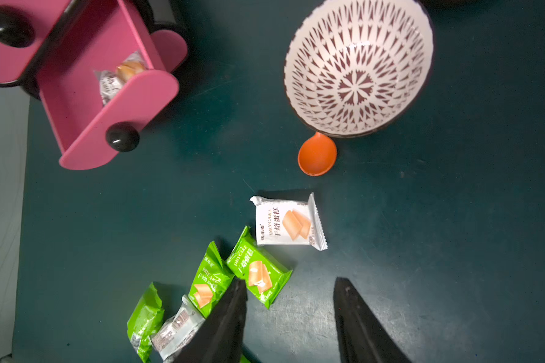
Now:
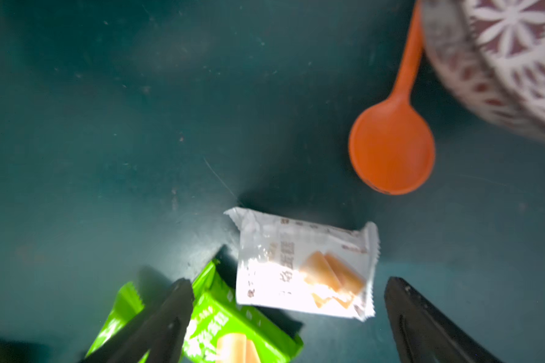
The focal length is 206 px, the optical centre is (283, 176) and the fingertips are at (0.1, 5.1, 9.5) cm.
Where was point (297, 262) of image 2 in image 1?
[281, 218]
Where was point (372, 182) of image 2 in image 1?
[307, 172]
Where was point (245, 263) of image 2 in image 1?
[258, 222]
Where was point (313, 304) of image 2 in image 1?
[291, 239]
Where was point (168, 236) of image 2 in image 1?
[228, 218]
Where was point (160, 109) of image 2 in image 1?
[224, 160]
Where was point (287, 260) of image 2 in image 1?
[276, 217]
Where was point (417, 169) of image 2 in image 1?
[327, 162]
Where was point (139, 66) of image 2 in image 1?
[217, 144]
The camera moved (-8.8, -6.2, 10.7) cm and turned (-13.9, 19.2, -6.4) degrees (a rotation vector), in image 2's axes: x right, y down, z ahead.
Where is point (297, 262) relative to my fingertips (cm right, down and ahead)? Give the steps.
In image 1: (281, 218)
Lens distortion: small
Without the rotation = (281, 218) rotated by (13.9, -19.2, 6.4) degrees = (207, 164)
Shift in y = 164 - 262 = -98 px
Pixels from centre = 164 - 176 = -12 px
Depth = (focal length · move down - pixels from centre · move ahead) / shift = (206 · (-6.2) - (-12) · 10.7) / (-98) = (-1277.2 - (-128.4)) / (-98) = -1148.8 / (-98) = 11.7 cm
Right of the camera ≈ 0.8 cm
Down from the camera ≈ 4.6 cm
From the fingertips = (right, down, depth) - fingertips = (0.8, 4.6, 11.7) - (0.1, 5.1, 9.5) = (0.7, -0.5, 2.2) cm
Between the fingers? no
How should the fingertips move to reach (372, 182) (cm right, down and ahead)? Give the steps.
In image 1: (307, 172)
Lens distortion: small
Without the rotation = (307, 172) rotated by (13.9, -19.2, 6.4) degrees = (240, 119)
Shift in x = 240 - 372 = -132 px
Pixels from centre = 240 - 283 = -43 px
Depth = (focal length · move right - pixels from centre · move ahead) / shift = (206 · (-8.8) - (-43) · 10.7) / (-132) = (-1812.8 - (-460.1)) / (-132) = -1352.7 / (-132) = 10.2 cm
Right of the camera = (x - centre x) · depth / focal length = (372 - 283) · 10.2 / 206 = 4.4 cm
Down from the camera = (y - centre y) · depth / focal length = (182 - 176) · 10.2 / 206 = 0.3 cm
From the fingertips = (right, down, depth) - fingertips = (4.4, 0.3, 10.2) - (0.1, 5.1, 9.5) = (4.3, -4.8, 0.7) cm
Between the fingers? no
